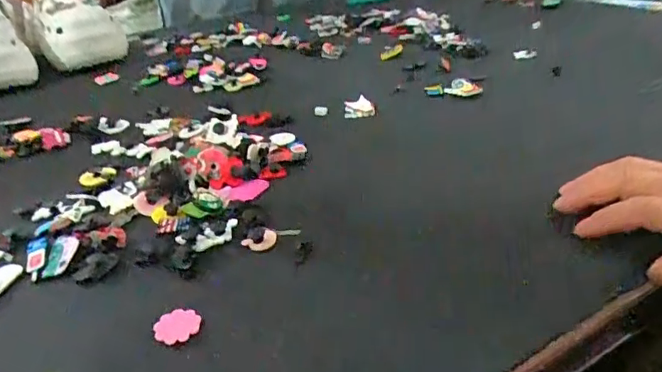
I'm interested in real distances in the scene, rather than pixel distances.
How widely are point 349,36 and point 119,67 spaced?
1.189 feet

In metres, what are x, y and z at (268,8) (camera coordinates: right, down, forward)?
(-0.149, -0.424, 1.300)

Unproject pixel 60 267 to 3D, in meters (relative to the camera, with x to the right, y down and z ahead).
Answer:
(-0.176, 0.053, 0.353)

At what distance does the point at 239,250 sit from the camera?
0.364 metres

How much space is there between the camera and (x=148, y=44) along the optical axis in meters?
0.994

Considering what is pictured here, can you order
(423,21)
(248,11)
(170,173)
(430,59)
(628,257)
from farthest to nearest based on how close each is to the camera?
(248,11) → (423,21) → (430,59) → (170,173) → (628,257)

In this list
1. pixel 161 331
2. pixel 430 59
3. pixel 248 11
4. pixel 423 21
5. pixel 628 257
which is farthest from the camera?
pixel 248 11

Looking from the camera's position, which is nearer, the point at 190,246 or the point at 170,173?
the point at 190,246

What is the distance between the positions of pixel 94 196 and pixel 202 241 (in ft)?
0.396

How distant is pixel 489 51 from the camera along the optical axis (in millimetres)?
717

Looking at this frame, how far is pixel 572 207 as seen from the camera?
1.185 feet

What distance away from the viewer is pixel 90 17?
2.633 ft

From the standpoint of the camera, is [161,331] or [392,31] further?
[392,31]

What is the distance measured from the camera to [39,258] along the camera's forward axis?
358mm

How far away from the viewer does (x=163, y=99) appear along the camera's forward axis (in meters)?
0.725

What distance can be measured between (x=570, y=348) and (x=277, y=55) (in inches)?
27.36

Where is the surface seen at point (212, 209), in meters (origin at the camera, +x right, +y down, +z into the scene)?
(-0.088, 0.017, 0.401)

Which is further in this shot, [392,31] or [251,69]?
[392,31]

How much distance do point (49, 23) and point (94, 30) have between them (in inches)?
3.32

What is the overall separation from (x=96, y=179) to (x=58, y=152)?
0.358ft

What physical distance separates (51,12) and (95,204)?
52.2cm

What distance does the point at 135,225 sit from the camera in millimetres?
400

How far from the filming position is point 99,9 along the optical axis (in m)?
0.830
